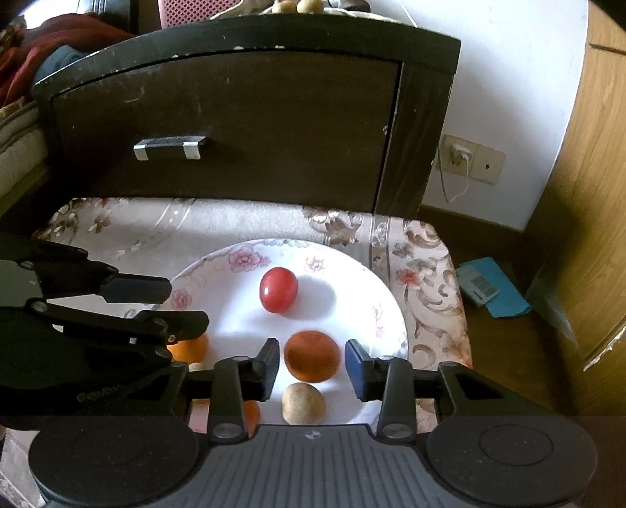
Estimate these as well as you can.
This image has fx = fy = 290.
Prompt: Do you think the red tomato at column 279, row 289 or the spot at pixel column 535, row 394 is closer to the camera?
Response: The nearer one is the red tomato at column 279, row 289.

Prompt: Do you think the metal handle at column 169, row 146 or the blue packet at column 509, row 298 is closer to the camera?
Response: The nearer one is the metal handle.

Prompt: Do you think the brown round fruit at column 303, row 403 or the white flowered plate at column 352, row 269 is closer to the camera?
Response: The nearer one is the brown round fruit.

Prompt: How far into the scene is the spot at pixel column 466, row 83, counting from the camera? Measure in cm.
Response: Close to 44.0 cm.

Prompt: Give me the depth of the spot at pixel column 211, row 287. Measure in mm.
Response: Somewhere near 214 mm.

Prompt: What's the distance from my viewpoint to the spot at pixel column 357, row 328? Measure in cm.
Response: I'd estimate 19.4 cm.

